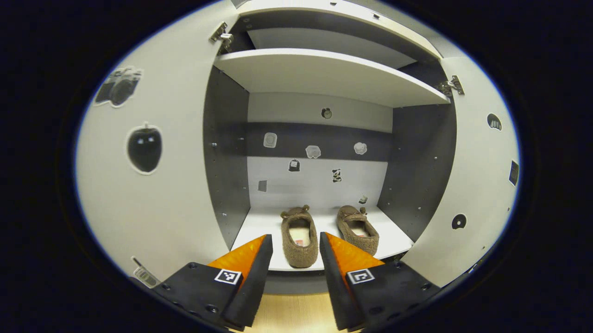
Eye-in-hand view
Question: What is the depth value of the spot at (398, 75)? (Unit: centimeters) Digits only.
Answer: 18

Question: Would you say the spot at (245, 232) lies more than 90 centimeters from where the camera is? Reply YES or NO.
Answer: NO

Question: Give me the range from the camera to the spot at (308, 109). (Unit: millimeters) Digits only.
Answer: 434

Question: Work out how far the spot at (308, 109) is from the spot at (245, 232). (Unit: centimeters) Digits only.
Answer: 47

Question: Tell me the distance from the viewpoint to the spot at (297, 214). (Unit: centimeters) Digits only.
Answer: 37

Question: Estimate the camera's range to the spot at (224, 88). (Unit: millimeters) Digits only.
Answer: 241

